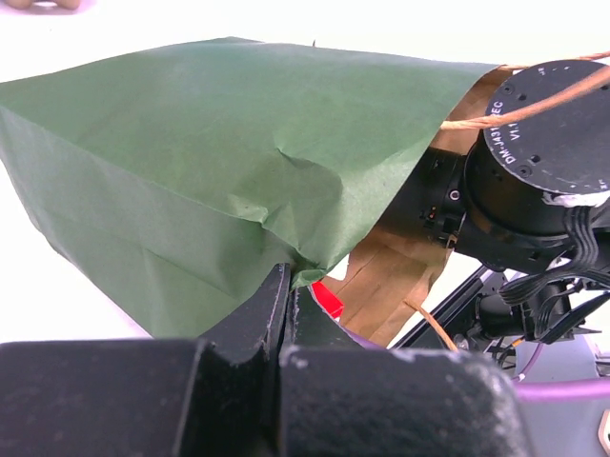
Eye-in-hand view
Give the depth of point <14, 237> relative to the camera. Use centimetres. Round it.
28 centimetres

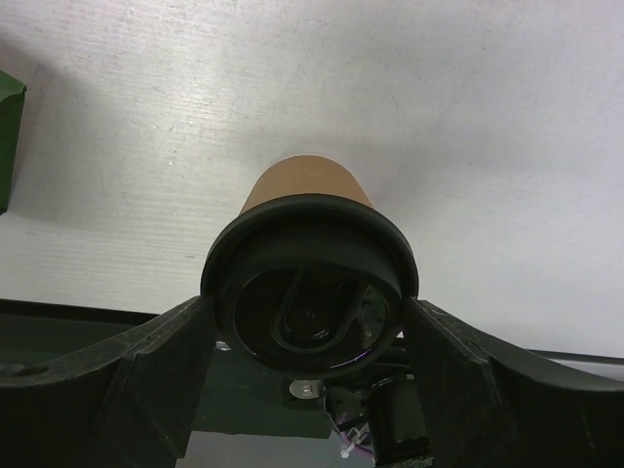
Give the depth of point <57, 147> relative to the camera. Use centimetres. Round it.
21 centimetres

